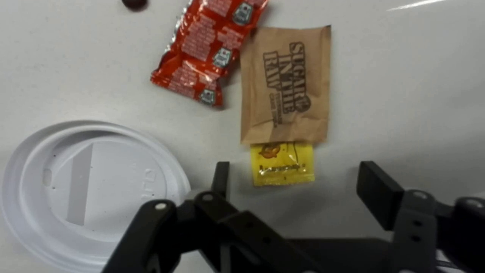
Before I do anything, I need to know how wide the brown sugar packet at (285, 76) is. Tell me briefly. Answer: 1.9 inches or so.
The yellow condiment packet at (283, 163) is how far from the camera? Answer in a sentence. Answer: The yellow condiment packet at (283, 163) sits about 6.3 inches away.
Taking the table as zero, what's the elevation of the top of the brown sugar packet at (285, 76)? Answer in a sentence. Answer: It reaches 0.6 inches.
